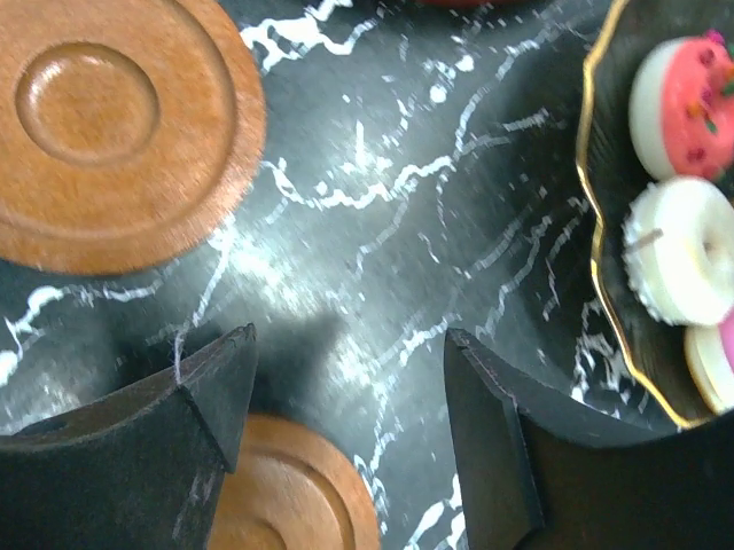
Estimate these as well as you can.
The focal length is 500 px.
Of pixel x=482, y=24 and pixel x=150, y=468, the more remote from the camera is pixel x=482, y=24.
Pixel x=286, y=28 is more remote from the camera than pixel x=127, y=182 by 3.1 centimetres.
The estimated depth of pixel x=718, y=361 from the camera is 22.0 centimetres.
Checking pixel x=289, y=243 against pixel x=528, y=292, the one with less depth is pixel x=289, y=243.
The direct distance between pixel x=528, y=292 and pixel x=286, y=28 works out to 15.4 centimetres.
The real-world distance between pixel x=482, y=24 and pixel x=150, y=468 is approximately 22.5 centimetres.
